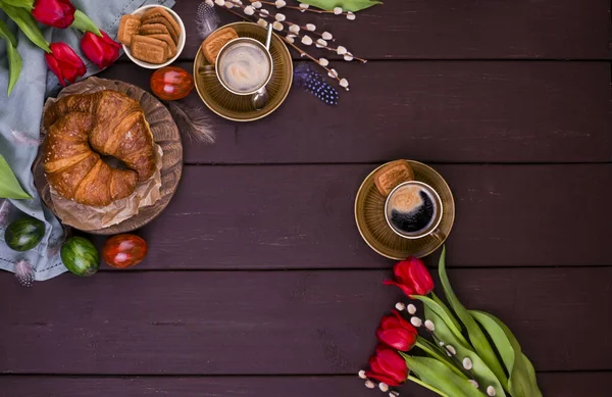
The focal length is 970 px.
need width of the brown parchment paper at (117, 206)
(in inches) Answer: 5.5
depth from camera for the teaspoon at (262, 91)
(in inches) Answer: 48.7
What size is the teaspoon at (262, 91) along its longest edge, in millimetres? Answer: 111
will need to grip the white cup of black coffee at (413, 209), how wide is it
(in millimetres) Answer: 73
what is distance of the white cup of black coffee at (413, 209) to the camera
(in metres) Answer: 1.228
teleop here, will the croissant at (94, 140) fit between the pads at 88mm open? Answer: Nope.
